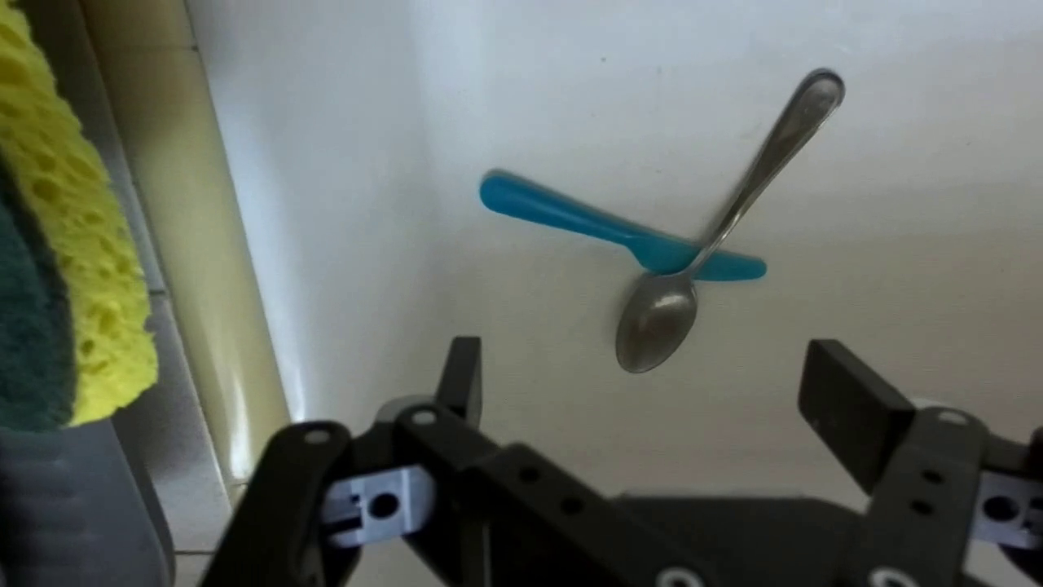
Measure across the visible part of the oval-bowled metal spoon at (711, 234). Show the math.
Actual size ≈ 19.6 cm
Opposite edges: (623, 368), (820, 69)
Apparent size = sqrt((820 - 623)^2 + (368 - 69)^2) = 358 px
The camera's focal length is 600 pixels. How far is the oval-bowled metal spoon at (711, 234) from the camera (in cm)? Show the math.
Depth = focal length * actual size / apparent size = 600 * 19.6 / 358 = 32.8 cm
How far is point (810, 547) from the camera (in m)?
0.085
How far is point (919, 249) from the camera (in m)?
0.342
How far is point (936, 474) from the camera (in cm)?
9.2
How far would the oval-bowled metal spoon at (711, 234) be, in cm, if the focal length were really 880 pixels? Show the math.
Depth = focal length * actual size / apparent size = 880 * 19.6 / 358 = 48.2 cm
